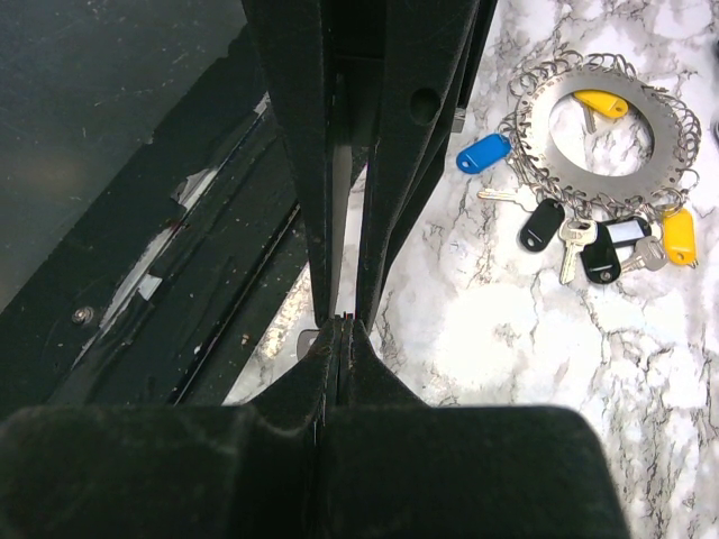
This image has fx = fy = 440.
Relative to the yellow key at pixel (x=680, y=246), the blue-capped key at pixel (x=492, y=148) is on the left in the image.
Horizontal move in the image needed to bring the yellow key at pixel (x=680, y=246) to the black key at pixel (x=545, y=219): left.
